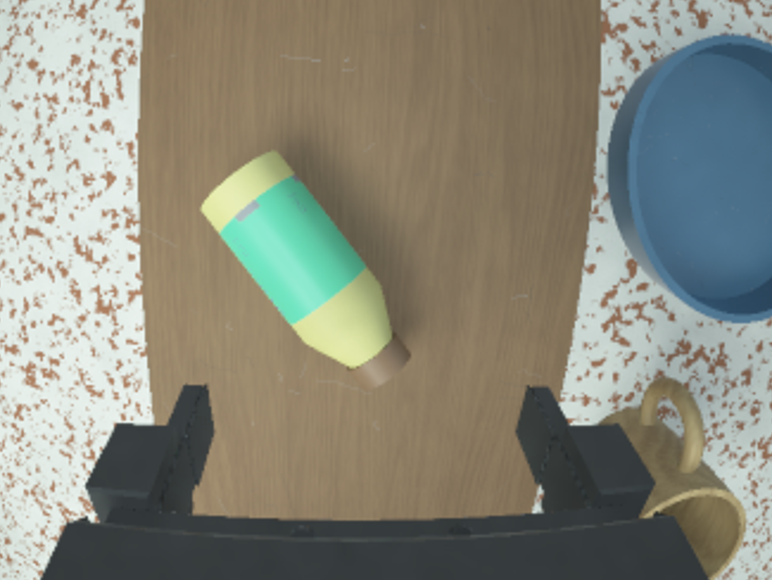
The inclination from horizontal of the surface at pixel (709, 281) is 0°.
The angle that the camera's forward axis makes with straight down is 14°.
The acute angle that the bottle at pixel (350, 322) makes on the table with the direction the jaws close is 51°.
